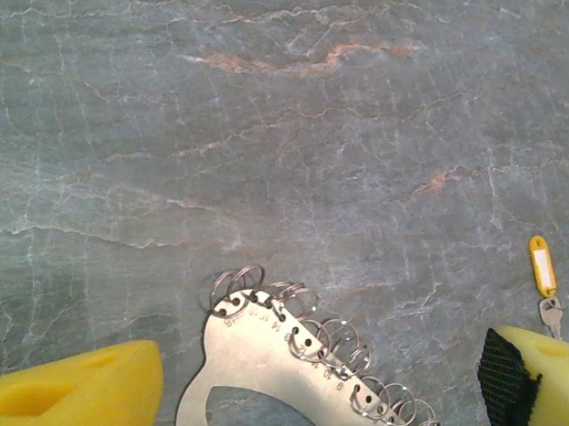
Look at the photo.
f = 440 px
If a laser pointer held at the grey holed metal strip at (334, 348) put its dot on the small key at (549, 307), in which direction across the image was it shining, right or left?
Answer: right
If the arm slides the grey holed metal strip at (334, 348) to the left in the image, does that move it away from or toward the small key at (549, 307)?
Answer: away from
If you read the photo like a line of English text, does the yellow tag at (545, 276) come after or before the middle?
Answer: after
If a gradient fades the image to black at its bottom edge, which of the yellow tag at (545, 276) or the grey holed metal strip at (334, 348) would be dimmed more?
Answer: the grey holed metal strip
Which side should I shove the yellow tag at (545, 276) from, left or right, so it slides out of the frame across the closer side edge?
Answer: left
